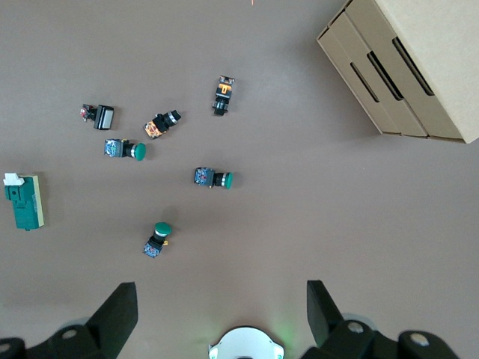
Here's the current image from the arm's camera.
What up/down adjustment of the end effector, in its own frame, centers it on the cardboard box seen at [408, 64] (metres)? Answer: 0.184 m up.
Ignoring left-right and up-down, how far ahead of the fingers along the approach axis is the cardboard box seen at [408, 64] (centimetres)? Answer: About 22.7 cm.
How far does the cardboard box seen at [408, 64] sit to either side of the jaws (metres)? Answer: 0.228 m to the right.
